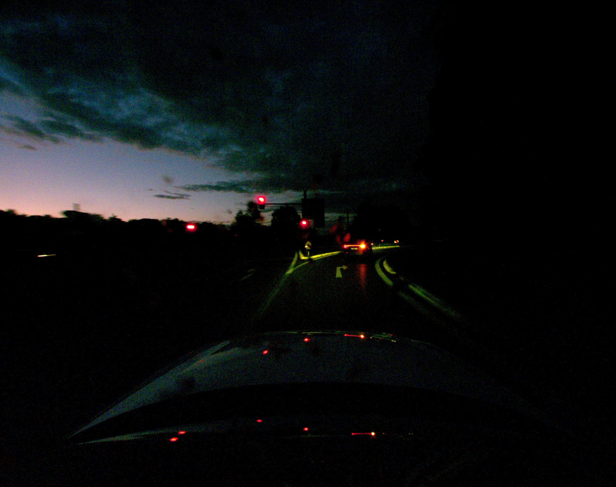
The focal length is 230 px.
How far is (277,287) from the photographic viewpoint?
25.7ft

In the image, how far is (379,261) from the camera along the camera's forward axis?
16.3m

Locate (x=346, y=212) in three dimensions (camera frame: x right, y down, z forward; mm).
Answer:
(6947, -5771, 46242)

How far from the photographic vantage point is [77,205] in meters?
29.5

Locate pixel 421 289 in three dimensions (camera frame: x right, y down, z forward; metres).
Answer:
(3.16, 1.37, 6.66)

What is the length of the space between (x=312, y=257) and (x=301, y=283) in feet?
37.5

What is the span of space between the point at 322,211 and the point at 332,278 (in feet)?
56.3

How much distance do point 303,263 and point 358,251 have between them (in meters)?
4.23

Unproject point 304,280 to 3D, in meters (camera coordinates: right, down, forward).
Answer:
(-0.32, 1.50, 9.10)

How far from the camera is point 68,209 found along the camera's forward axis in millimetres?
27944

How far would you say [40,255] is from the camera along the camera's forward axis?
30.2 m

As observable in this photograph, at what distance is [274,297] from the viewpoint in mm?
6524

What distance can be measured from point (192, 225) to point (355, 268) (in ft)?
191

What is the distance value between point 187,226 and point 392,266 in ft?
193

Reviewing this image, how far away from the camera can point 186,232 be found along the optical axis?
56747 millimetres

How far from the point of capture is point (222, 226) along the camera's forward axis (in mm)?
60254

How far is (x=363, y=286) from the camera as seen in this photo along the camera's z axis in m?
7.86
